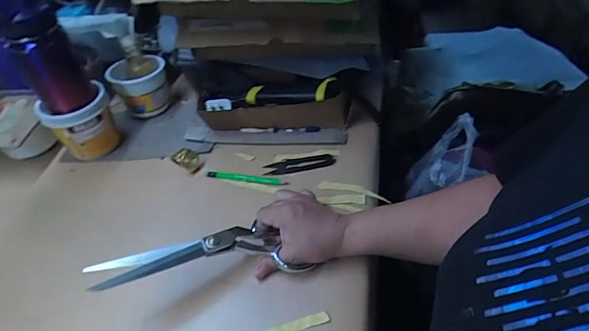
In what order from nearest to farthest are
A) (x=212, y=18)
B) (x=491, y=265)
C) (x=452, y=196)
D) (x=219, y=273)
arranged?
(x=491, y=265) → (x=452, y=196) → (x=219, y=273) → (x=212, y=18)

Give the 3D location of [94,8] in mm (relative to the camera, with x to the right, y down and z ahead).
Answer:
(-359, -282, 707)

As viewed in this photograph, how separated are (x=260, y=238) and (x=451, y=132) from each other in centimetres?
32.0

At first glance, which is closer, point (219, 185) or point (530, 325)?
point (530, 325)

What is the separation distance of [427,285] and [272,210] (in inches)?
8.51

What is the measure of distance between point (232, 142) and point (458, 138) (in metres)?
0.329

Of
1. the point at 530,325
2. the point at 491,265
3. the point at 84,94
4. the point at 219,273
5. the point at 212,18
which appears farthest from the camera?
the point at 84,94

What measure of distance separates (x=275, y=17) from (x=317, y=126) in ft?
0.608

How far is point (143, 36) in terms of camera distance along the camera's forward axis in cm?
74.4

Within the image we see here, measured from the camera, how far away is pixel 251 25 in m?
0.503

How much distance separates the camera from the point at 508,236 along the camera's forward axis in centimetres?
22.0

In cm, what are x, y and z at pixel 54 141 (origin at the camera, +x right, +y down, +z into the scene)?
(-37.1, -3.7, 60.8)

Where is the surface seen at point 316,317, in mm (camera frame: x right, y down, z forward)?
(22, 153, 394)

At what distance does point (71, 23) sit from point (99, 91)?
0.168m

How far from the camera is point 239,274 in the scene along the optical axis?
1.443 ft

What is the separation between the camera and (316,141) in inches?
22.81

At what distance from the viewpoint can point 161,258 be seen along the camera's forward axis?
1.331 ft

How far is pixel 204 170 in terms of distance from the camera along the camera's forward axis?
0.569m

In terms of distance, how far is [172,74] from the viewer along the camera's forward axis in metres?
0.670

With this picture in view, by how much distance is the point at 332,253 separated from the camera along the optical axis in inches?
16.58

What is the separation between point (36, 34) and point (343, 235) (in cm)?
44.0

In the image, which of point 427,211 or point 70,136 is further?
point 70,136

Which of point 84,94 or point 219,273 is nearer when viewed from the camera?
point 219,273
